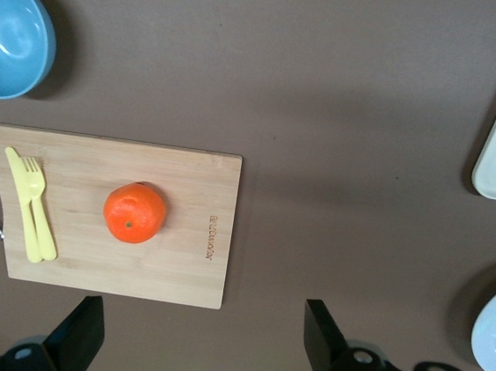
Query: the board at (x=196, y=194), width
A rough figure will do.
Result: Maybe 33 centimeters.
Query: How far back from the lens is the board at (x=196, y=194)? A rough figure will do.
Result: Somewhere near 45 centimeters.
